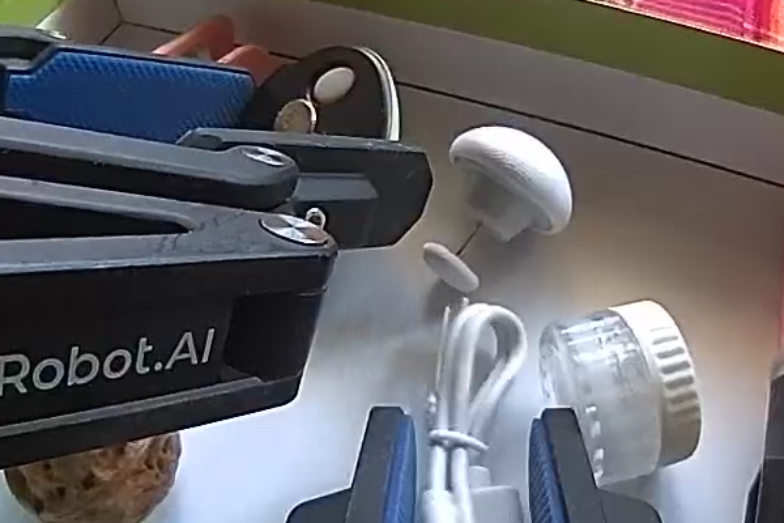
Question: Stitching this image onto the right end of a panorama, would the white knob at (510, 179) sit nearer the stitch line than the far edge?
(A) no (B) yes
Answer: (A)

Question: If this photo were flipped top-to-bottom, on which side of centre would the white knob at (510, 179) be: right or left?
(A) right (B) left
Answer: (A)

